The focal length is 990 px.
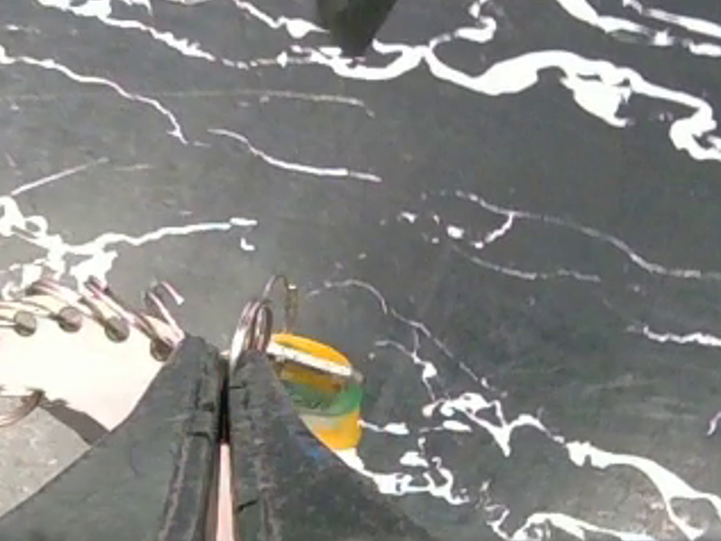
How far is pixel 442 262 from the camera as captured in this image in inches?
10.74

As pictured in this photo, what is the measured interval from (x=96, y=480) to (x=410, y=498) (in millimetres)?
155

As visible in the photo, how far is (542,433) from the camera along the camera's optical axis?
247 millimetres

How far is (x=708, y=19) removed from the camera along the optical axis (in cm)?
33.0

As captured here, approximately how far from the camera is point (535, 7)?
1.083 ft

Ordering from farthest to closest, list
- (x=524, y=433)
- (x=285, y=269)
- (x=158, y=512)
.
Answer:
1. (x=285, y=269)
2. (x=524, y=433)
3. (x=158, y=512)

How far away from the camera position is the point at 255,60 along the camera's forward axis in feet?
1.025

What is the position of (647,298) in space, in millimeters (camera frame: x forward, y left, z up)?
(270, -74, -7)

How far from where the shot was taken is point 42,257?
0.268 m

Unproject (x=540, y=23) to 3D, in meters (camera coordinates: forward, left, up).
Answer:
(0.326, -0.057, 0.080)

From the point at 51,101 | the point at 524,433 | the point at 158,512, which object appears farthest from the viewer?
the point at 51,101

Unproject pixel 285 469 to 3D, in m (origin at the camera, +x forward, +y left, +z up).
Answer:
(0.094, 0.007, -0.019)

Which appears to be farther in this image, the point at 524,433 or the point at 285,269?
the point at 285,269

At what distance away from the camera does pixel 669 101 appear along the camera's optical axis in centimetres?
30.9

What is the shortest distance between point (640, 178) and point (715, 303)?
0.142 ft

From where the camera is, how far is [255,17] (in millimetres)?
324

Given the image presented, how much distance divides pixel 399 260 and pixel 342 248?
1.6cm

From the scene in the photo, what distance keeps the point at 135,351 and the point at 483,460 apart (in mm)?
114

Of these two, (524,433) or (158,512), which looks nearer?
(158,512)

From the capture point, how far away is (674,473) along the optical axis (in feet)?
0.798

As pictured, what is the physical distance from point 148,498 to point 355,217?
199mm

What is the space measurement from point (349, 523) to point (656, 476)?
0.178 metres

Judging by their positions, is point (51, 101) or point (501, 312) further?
point (51, 101)
